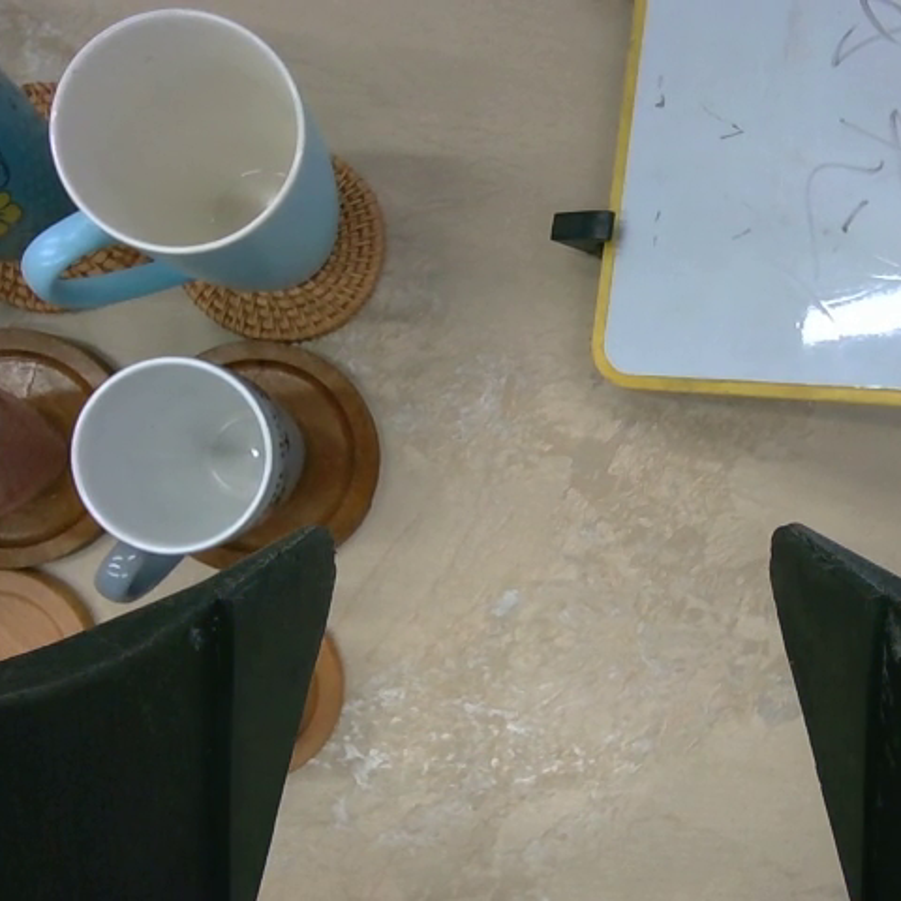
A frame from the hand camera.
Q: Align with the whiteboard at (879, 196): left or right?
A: Right
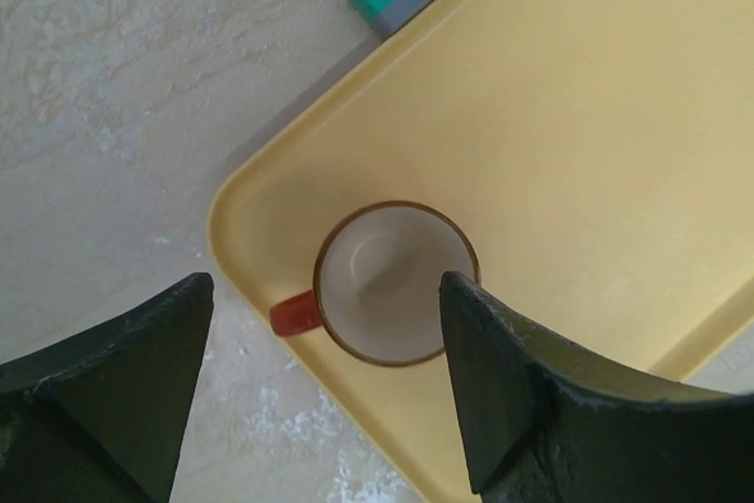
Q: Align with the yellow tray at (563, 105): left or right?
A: Right
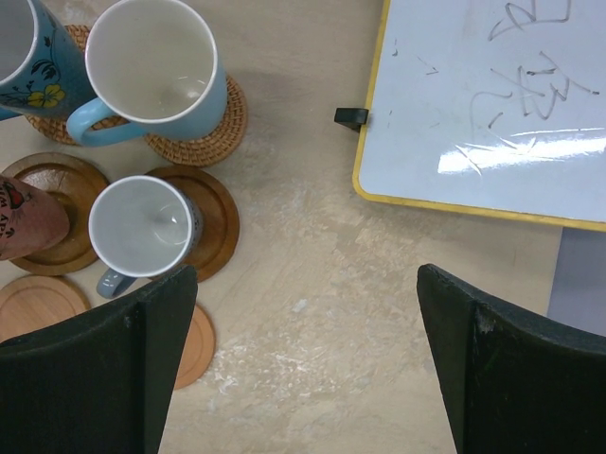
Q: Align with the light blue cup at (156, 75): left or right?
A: Left
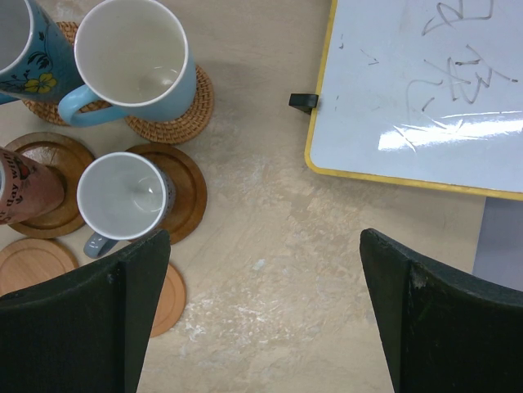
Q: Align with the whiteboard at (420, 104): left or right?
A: Right
